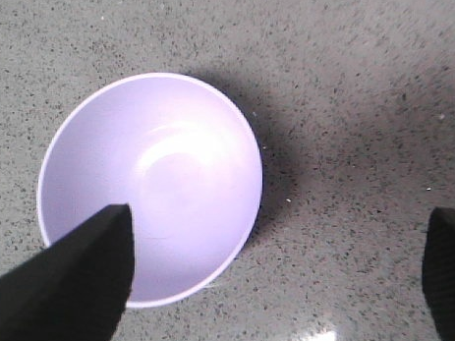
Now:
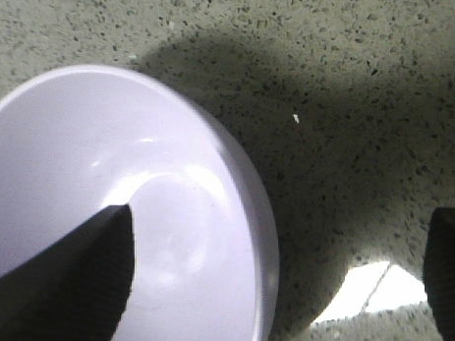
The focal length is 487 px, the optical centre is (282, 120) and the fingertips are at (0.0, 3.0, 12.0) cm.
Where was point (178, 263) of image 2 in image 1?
[183, 205]
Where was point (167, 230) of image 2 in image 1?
[176, 184]
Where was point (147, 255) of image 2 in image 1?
[162, 203]
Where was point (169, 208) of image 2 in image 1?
[178, 171]
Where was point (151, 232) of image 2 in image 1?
[165, 186]
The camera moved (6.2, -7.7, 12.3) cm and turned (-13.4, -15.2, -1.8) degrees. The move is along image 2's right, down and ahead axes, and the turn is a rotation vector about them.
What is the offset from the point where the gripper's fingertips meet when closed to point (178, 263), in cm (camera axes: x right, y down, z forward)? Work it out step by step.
Same point in image 1: (183, 205)
Lens distortion: small
Corrected for the turn = (183, 205) rotated by (13.4, 15.2, 1.8) degrees = (314, 88)
Parallax in y = 88 − 263 = -175 px
Pixels from centre = 88 − 120 = -32 px
Depth = (focal length × move down − pixels from centre × move ahead) ÷ parallax = (487 × (-7.7) − (-32) × 12.3) ÷ (-175) = (-3749.9 − (-393.6)) ÷ (-175) = -3356.3 ÷ (-175) = 19.2 cm
Right of the camera = (x − centre x) × depth ÷ focal length = (178 − 282) × 19.2 ÷ 487 = -4.1 cm
Down from the camera = (y − centre y) × depth ÷ focal length = (263 − 120) × 19.2 ÷ 487 = 5.6 cm
Offset = (right, down, depth) − fingertips = (-4.1, 5.6, 19.2) − (0.0, 3.0, 12.0) = (-4.1, 2.6, 7.2) cm
If I closed now, would that point be between the fingertips? no
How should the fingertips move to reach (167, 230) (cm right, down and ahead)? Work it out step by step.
Same point in image 1: (176, 184)
Lens distortion: small
Corrected for the turn = (176, 184) rotated by (13.4, 15.2, 1.8) degrees = (307, 67)
Parallax in y = 67 − 230 = -163 px
Pixels from centre = 67 − 120 = -53 px
Depth = (focal length × move down − pixels from centre × move ahead) ÷ parallax = (487 × (-7.7) − (-53) × 12.3) ÷ (-163) = (-3749.9 − (-651.9)) ÷ (-163) = -3098 ÷ (-163) = 19.0 cm
Right of the camera = (x − centre x) × depth ÷ focal length = (167 − 282) × 19.0 ÷ 487 = -4.5 cm
Down from the camera = (y − centre y) × depth ÷ focal length = (230 − 120) × 19.0 ÷ 487 = 4.3 cm
Offset = (right, down, depth) − fingertips = (-4.5, 4.3, 19.0) − (0.0, 3.0, 12.0) = (-4.5, 1.3, 7.0) cm
If I closed now, would that point be between the fingertips? no
